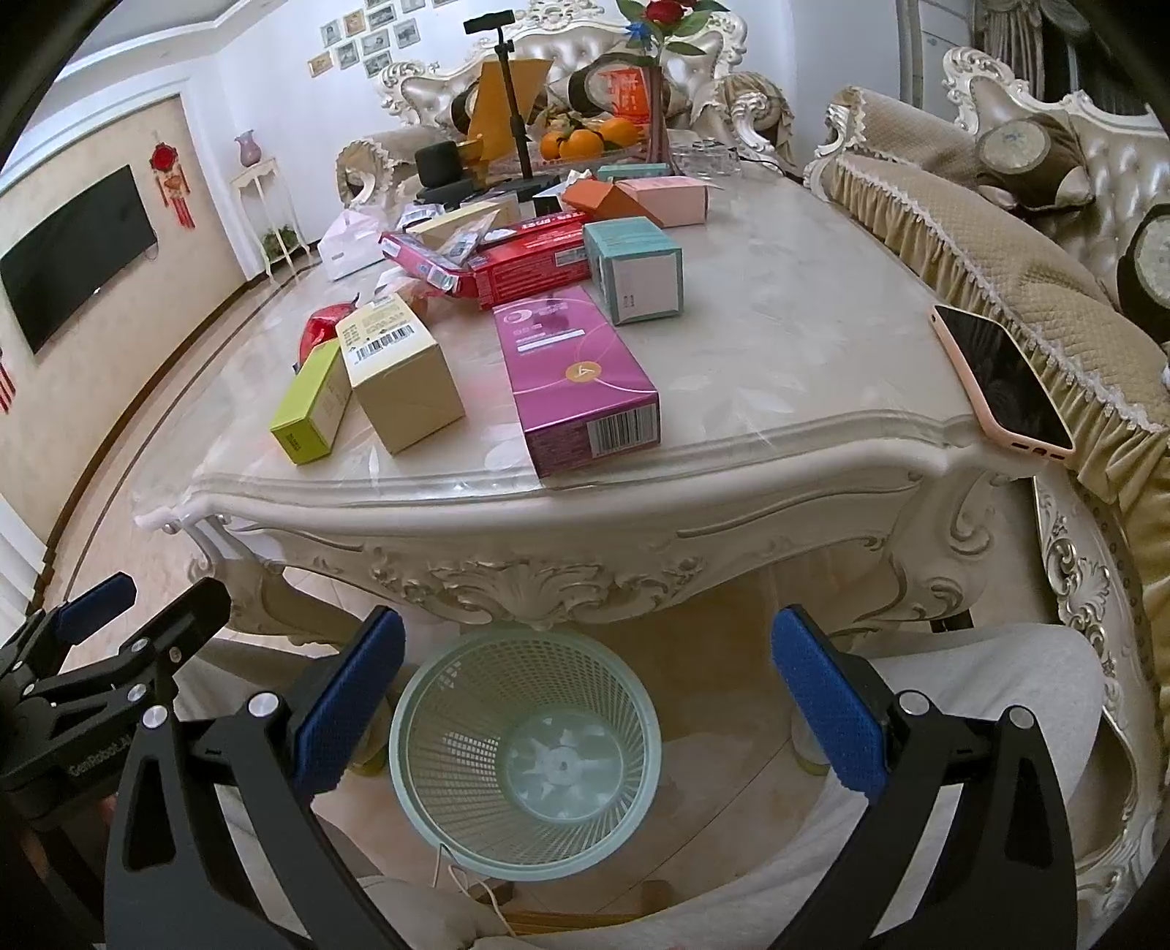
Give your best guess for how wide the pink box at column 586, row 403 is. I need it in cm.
5.6 centimeters
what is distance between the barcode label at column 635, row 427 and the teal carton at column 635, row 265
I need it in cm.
12.0 centimeters
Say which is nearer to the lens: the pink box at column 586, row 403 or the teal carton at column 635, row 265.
The pink box
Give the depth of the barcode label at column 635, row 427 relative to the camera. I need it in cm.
18.6 centimeters
